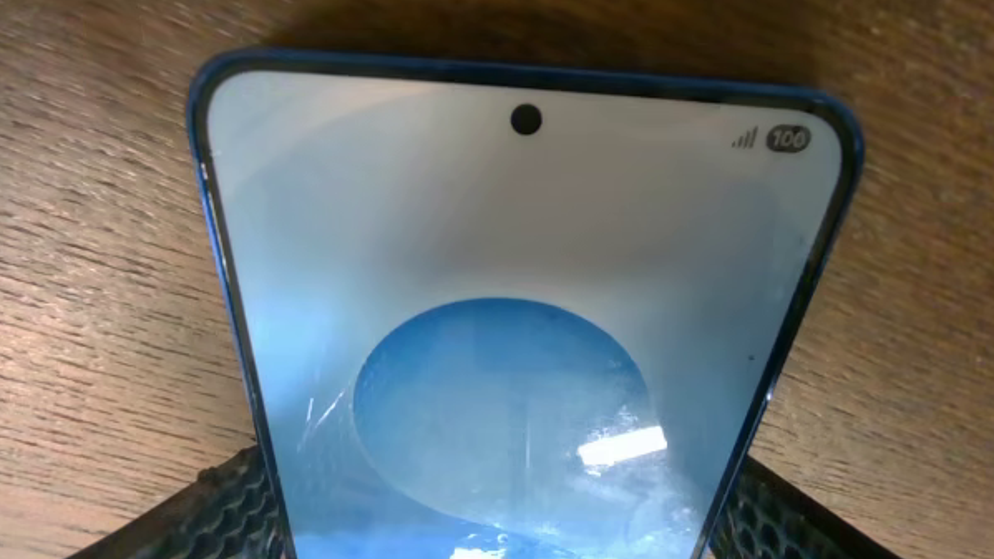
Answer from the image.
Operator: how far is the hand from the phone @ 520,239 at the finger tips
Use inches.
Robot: Distance from the claw tips to the phone @ 520,239 is estimated at 2.0 inches.
